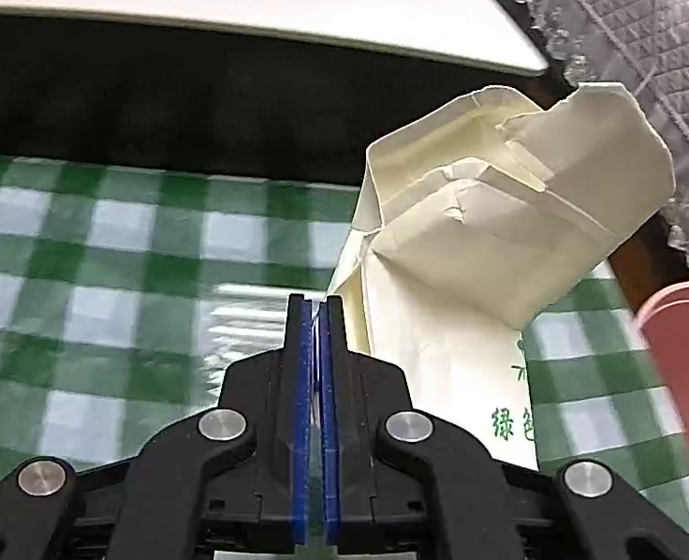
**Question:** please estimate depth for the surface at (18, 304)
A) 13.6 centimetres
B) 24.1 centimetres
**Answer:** B) 24.1 centimetres

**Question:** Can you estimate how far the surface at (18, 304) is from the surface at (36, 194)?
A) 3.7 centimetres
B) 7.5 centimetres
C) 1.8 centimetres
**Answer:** B) 7.5 centimetres

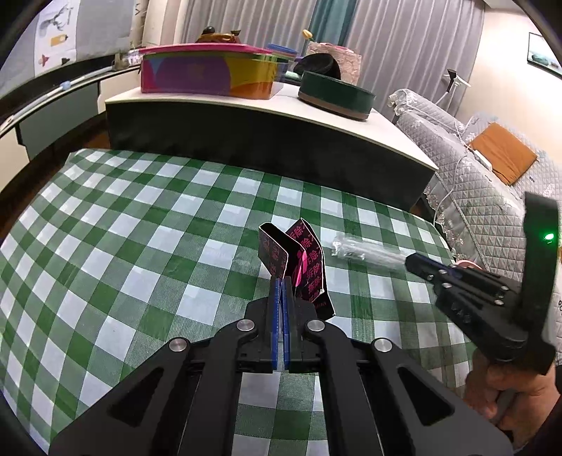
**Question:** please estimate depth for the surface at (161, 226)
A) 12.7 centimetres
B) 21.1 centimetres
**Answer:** B) 21.1 centimetres

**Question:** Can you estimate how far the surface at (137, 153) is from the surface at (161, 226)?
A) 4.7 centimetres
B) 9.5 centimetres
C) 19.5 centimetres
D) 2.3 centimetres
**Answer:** C) 19.5 centimetres

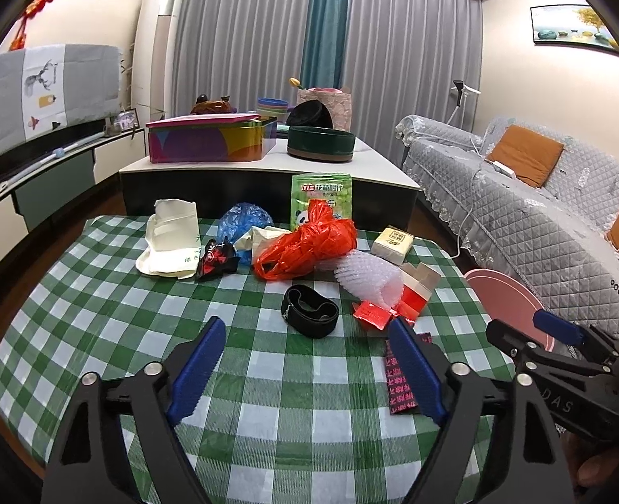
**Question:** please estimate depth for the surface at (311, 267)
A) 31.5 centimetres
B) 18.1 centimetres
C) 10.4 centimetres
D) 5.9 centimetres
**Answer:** A) 31.5 centimetres

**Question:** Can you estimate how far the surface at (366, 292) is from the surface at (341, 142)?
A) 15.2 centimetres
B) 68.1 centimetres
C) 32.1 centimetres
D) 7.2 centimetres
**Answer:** C) 32.1 centimetres

